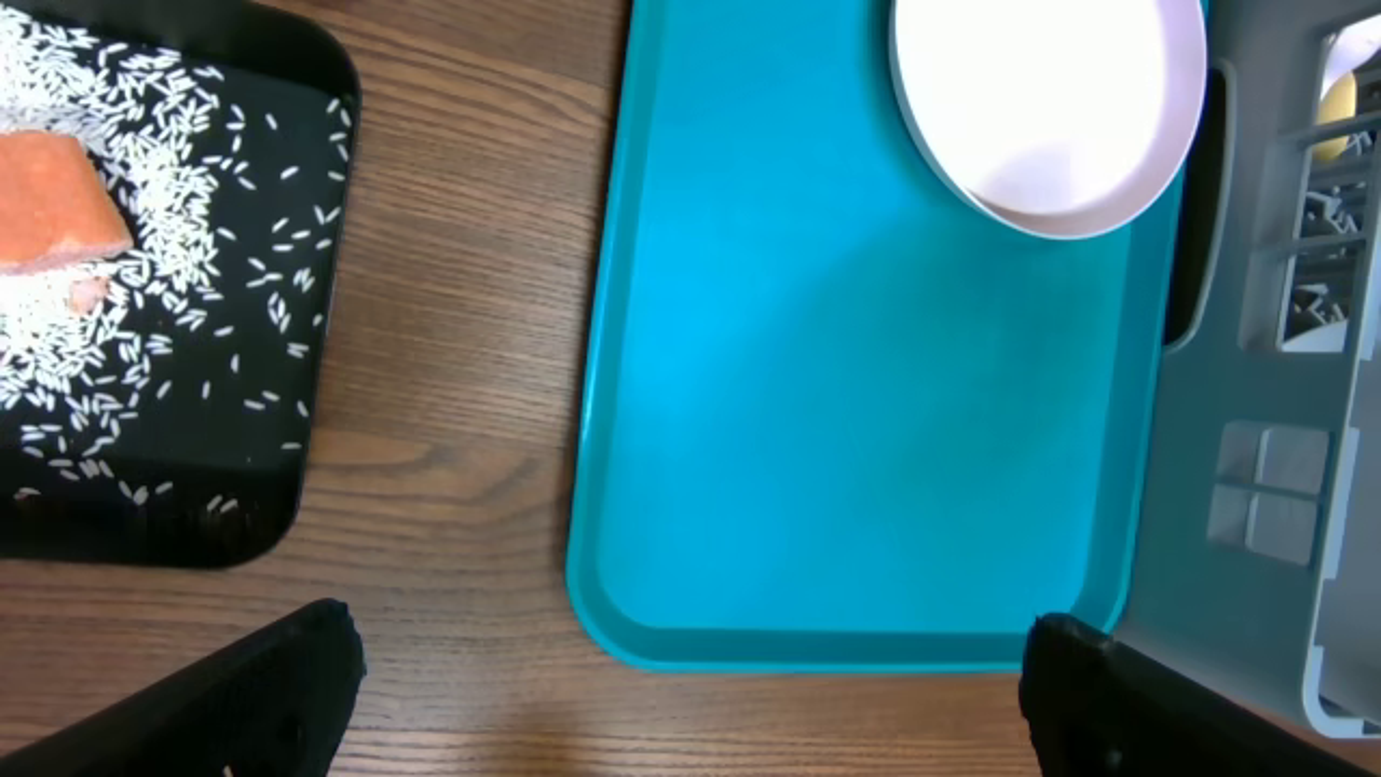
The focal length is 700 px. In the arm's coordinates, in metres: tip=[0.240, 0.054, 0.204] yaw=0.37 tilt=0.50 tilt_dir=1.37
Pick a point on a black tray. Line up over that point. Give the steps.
Black tray: pixel (203, 443)
Where the gripper would land: (548, 449)
Error right in the picture: about -0.128 m
Error up in the picture: about 0.006 m
Picture right, in the arm's axes = (cos(yaw), sin(yaw)) = (cos(0.37), sin(0.37)) = (0.932, 0.362)
Picture up, in the arm's axes = (-sin(yaw), cos(yaw)) = (-0.362, 0.932)
Move = error right * picture right + error up * picture up = -0.128 * (0.932, 0.362) + 0.006 * (-0.362, 0.932) = (-0.121, -0.041) m
New position = tip + move = (0.240, 0.054) + (-0.121, -0.041) = (0.119, 0.013) m
Length of the move = sqrt((-0.121)^2 + (-0.041)^2) = 0.128 m
Lined up before moving (within 0.02 m)? 0.128 >= 0.02, so no
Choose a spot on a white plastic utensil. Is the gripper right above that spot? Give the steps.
White plastic utensil: pixel (1051, 85)
Where the gripper would land: (548, 449)
Error right in the picture: about 0.253 m
Error up in the picture: about 0.182 m
Picture right, in the arm's axes = (cos(yaw), sin(yaw)) = (cos(0.37), sin(0.37)) = (0.932, 0.362)
Picture up, in the arm's axes = (-sin(yaw), cos(yaw)) = (-0.362, 0.932)
Move = error right * picture right + error up * picture up = 0.253 * (0.932, 0.362) + 0.182 * (-0.362, 0.932) = (0.170, 0.261) m
New position = tip + move = (0.240, 0.054) + (0.170, 0.261) = (0.410, 0.315) m
Length of the move = sqrt(0.170^2 + 0.261^2) = 0.311 m
Lined up (within 0.02 m)? 0.311 >= 0.02, so no
